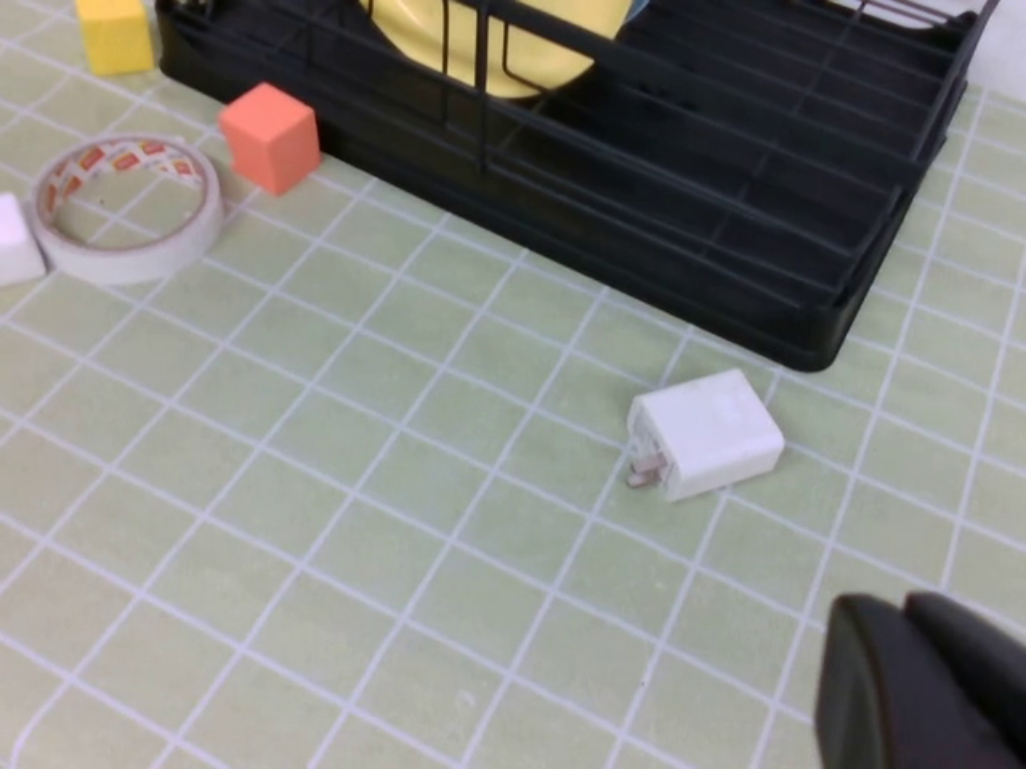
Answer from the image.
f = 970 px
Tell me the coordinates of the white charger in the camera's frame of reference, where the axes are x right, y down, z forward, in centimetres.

8.9, 1.4, 43.8

